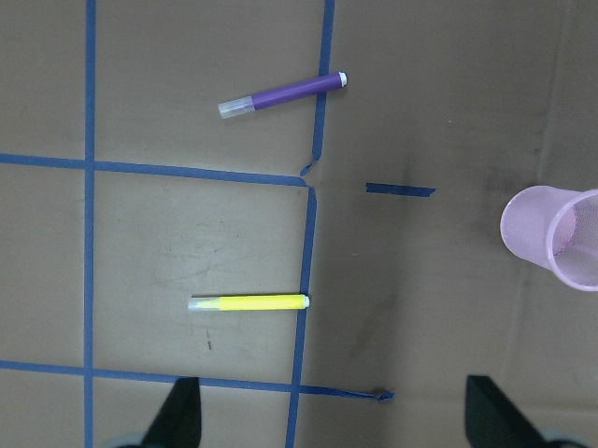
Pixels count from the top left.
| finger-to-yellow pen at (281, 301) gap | 318 mm |
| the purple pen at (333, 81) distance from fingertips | 344 mm |
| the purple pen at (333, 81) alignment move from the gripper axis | right by 19 mm, then up by 173 mm |
